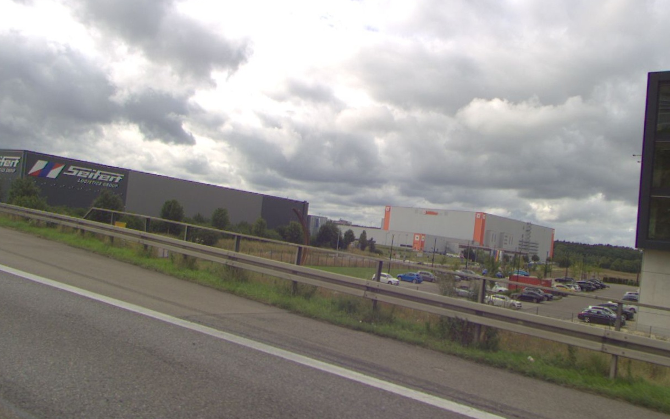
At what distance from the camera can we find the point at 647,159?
50.6m

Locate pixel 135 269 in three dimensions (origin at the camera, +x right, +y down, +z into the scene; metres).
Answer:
(-4.60, 1.35, 12.79)

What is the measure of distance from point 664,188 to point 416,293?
51618 millimetres

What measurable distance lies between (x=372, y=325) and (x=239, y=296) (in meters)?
3.18

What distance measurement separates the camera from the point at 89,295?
847cm

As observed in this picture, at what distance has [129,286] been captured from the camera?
32.5 feet

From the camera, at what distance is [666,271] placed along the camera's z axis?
174 ft

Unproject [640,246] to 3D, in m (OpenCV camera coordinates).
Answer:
(30.16, 3.49, 51.94)

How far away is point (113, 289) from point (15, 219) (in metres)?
14.9

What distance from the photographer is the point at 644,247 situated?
170 ft

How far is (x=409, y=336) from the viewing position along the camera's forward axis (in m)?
8.42

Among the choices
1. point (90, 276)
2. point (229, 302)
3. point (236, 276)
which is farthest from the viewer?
point (236, 276)

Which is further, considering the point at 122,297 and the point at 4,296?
the point at 122,297

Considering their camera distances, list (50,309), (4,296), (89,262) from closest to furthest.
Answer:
(50,309) → (4,296) → (89,262)

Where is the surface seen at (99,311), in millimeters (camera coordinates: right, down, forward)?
(-3163, 1324, 7442)

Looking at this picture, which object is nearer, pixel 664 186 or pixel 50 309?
pixel 50 309

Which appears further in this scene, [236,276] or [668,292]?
[668,292]

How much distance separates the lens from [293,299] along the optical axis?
1032 centimetres

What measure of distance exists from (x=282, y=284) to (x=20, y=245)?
7.95 meters

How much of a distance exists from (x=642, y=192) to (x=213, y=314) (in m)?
53.6

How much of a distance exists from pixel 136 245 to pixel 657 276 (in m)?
54.3

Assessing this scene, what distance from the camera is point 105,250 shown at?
51.3 ft

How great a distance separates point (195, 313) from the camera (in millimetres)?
8173
